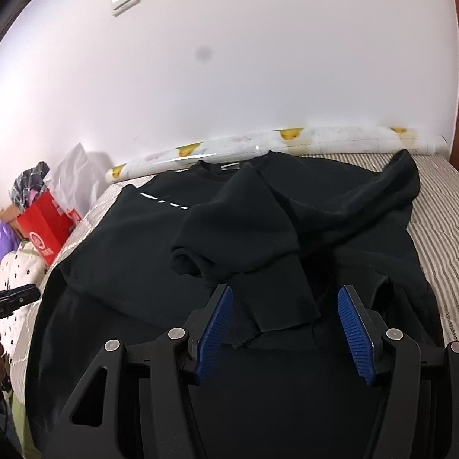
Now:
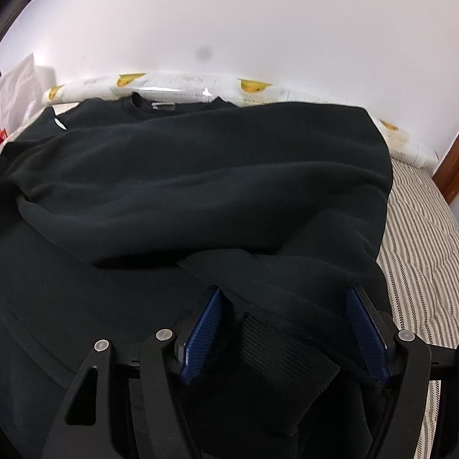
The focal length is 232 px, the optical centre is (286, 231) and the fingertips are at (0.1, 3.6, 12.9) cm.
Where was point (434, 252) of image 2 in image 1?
[453, 218]
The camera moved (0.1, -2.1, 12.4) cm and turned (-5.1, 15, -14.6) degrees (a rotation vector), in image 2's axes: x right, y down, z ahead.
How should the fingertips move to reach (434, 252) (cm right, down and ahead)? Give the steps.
Same point in image 1: (453, 218)
Lens distortion: too large to triangulate
Estimated depth ≈ 24.4 cm
Right of the camera ≈ 18.5 cm
Down from the camera ≈ 2.7 cm
Offset = (right, down, depth) - fingertips = (18.5, 2.7, 24.4) - (0.1, 3.6, 12.9) = (18.4, -0.9, 11.5) cm
Between the fingers? no
